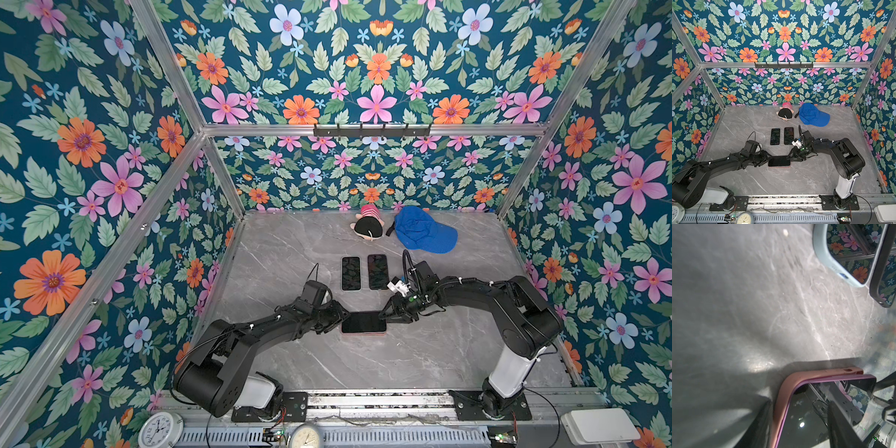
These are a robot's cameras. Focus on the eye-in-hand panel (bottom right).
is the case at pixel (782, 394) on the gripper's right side No.
